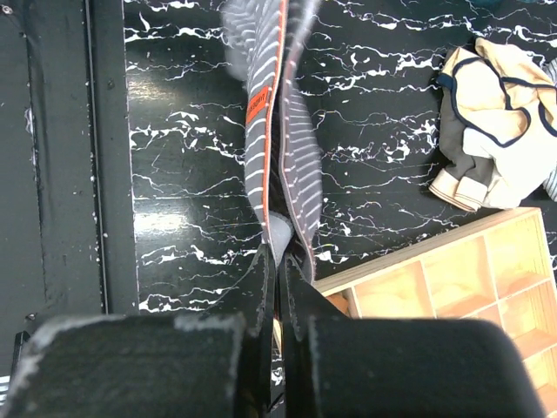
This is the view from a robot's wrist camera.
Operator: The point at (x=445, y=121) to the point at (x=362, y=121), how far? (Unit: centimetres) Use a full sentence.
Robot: The point at (x=445, y=121) and the point at (x=362, y=121) sit about 13.5cm from each other.
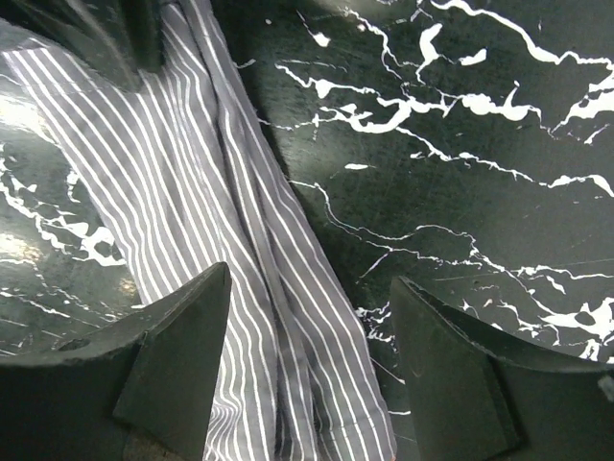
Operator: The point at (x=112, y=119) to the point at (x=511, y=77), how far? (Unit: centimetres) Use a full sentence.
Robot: The point at (x=112, y=119) and the point at (x=511, y=77) sit about 18.5cm from each other.
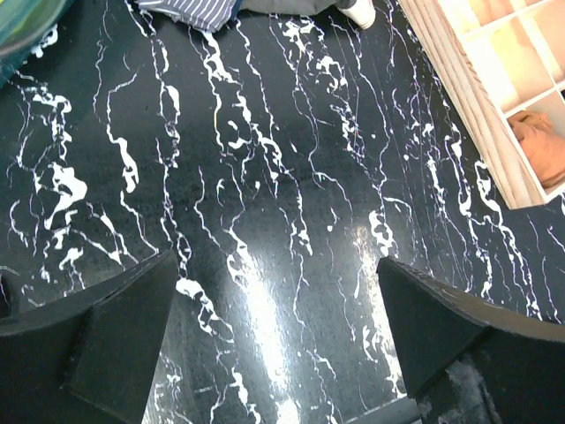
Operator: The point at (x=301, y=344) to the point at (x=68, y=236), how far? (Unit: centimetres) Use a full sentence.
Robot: The point at (x=301, y=344) and the point at (x=68, y=236) sit about 24.0cm from each other.
